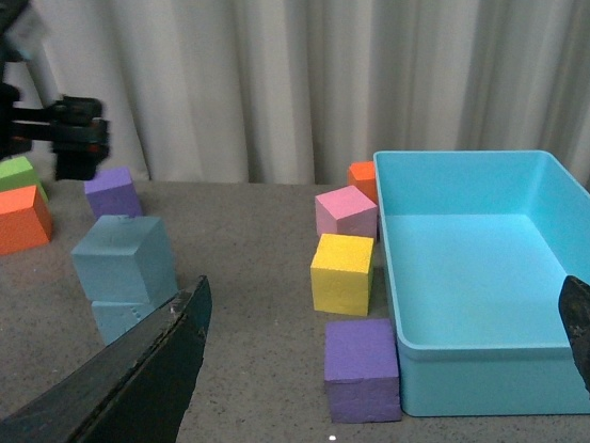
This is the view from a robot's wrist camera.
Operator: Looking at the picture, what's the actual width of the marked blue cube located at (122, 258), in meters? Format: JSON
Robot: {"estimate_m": 0.092}
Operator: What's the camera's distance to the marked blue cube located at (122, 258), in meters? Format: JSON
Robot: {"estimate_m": 0.372}
